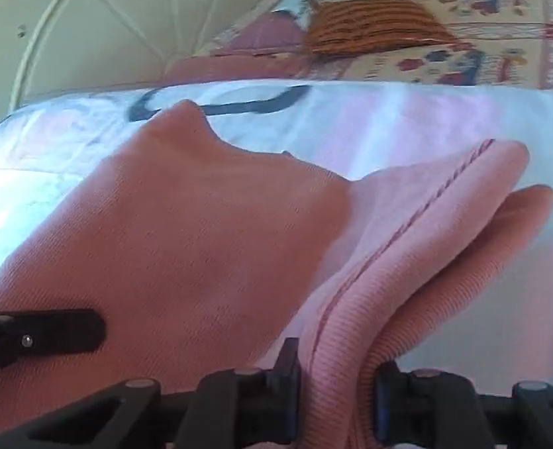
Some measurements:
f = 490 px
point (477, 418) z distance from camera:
0.074 metres
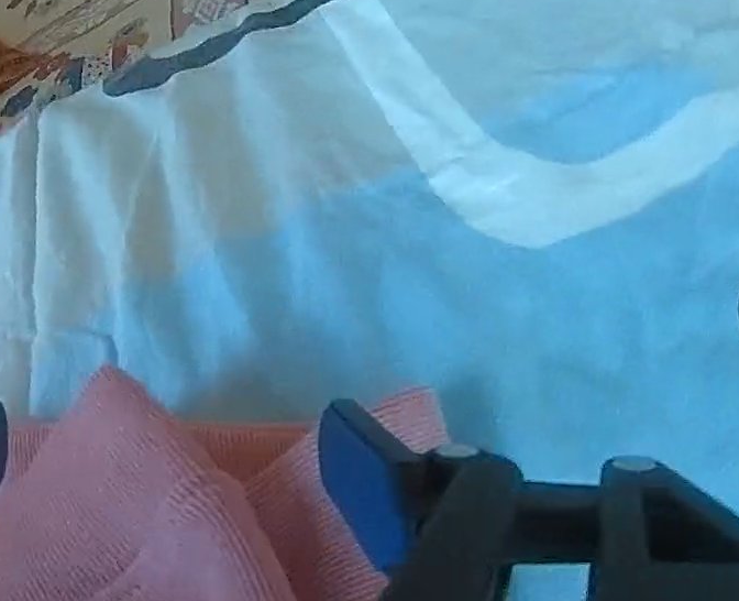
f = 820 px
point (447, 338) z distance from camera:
0.208 metres
